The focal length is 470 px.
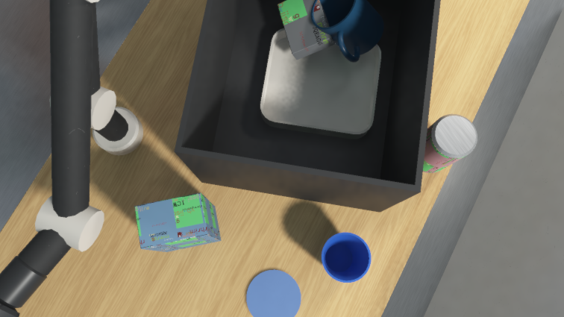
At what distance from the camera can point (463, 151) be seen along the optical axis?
2.212ft

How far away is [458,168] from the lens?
141.6 cm

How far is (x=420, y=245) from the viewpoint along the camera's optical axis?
1.364m

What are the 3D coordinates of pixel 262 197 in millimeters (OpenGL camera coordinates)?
(-33, -64, -778)

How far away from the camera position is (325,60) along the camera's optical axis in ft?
2.714

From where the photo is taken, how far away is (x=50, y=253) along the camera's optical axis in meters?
0.587

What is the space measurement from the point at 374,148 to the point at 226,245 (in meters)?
0.295

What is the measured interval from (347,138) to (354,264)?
0.687 ft

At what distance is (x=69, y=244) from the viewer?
23.57 inches

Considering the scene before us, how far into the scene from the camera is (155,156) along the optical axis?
79.1 centimetres

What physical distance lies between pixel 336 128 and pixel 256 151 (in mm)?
141

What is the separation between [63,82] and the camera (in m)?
0.532

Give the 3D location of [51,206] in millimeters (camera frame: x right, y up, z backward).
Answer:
(-297, -63, -596)

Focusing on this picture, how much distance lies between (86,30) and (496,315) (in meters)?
0.895

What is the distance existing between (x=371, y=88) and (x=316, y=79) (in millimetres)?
96

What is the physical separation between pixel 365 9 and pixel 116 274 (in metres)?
0.579

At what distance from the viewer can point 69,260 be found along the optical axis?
75.0 cm

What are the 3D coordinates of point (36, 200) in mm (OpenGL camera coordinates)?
(-411, -70, -771)
